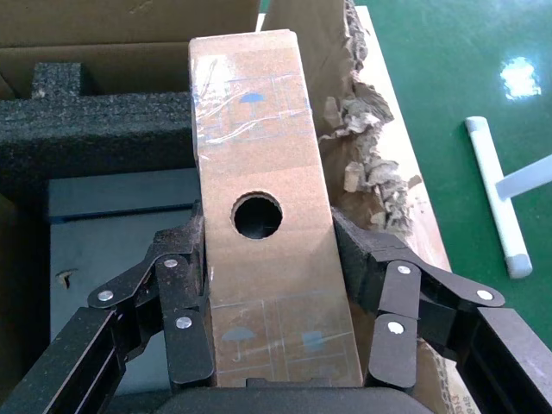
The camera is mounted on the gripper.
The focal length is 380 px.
Along the camera's viewing axis, the white tube at (493, 194) is 48.4 inches out.
The spot at pixel (454, 117) sits deeper in the scene than the spot at pixel (261, 248), by 46.4 inches.
The vector from the spot at pixel (261, 248) to the white tube at (493, 194) has a length of 50.6 inches.
The spot at pixel (414, 285) is at a depth of 4.2 inches.
The range from the camera to the spot at pixel (141, 24) is 12.5 inches.
The z-distance from the camera to the spot at pixel (3, 18) is 11.2 inches.
